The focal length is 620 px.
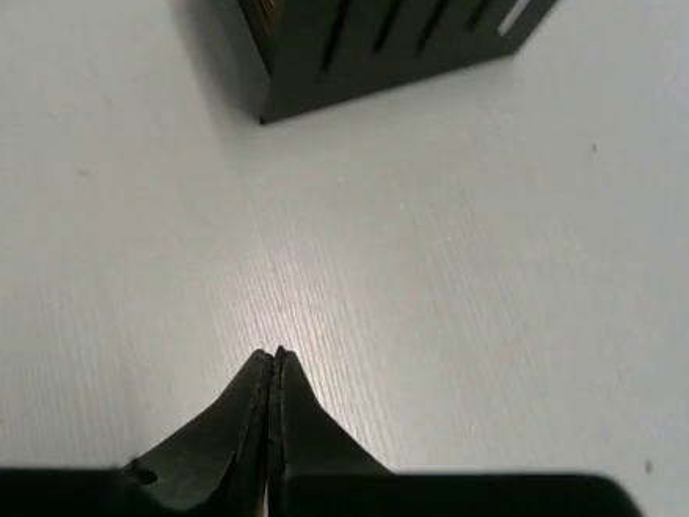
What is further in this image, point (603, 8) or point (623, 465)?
point (603, 8)

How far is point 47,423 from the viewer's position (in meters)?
0.305

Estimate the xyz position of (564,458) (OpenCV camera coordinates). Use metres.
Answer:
(0.128, 0.117, 0.362)

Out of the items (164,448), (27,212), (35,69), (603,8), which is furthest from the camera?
(603,8)

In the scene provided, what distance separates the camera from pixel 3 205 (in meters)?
0.335

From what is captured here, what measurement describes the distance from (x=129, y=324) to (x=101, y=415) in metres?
0.051

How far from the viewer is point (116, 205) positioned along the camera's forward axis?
0.349m

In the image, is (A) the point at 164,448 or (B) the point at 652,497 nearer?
(A) the point at 164,448

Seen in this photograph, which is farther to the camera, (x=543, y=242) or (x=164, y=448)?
(x=543, y=242)

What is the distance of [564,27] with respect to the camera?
0.460 metres

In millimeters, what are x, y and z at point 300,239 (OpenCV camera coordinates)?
(-27, -11, 367)

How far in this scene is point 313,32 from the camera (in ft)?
1.021

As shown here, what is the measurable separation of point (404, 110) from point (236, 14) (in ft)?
0.413

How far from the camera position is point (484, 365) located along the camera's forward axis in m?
0.368

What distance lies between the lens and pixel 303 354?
0.346 metres

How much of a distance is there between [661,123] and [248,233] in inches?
11.97

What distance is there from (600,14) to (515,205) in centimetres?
17.4

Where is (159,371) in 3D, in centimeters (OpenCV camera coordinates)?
(-10.1, 6.2, 32.6)

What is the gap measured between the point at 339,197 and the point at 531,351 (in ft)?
0.489

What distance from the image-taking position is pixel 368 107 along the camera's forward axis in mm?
405

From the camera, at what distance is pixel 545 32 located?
455 mm

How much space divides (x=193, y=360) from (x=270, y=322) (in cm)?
4.8

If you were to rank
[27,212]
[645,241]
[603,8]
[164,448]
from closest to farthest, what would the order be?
[164,448] → [27,212] → [645,241] → [603,8]
